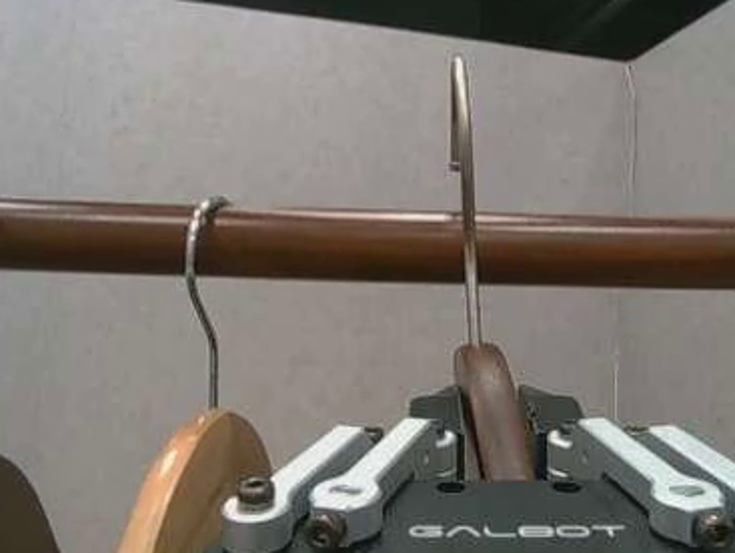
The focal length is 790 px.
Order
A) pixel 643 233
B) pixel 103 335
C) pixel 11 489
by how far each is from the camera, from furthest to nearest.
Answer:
pixel 103 335 → pixel 11 489 → pixel 643 233

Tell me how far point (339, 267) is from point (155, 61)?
162.0cm

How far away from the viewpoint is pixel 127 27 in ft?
5.67

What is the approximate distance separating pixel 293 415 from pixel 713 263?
155.1 centimetres

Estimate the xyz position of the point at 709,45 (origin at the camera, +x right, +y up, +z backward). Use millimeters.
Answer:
(740, 501, -1601)

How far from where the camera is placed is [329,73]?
182.2 cm

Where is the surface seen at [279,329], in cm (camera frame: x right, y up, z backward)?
(-18.5, -11.2, -173.0)

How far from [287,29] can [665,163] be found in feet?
3.04

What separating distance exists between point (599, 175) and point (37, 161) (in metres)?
1.27

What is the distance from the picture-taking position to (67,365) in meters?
1.66

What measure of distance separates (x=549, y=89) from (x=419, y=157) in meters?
0.38

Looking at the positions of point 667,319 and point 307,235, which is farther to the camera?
point 667,319

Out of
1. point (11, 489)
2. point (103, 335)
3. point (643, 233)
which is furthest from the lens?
point (103, 335)

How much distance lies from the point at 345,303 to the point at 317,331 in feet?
0.28

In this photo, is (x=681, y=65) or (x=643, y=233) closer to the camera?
(x=643, y=233)

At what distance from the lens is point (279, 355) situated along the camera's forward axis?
68.12 inches

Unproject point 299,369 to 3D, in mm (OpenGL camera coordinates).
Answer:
(-143, -199, -1738)

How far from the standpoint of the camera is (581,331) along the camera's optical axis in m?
1.87

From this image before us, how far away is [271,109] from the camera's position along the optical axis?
70.58 inches

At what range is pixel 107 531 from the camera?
163.8 cm

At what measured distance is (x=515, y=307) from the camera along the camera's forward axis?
1.80m

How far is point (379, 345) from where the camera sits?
1784 mm

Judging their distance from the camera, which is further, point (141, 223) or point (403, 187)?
point (403, 187)
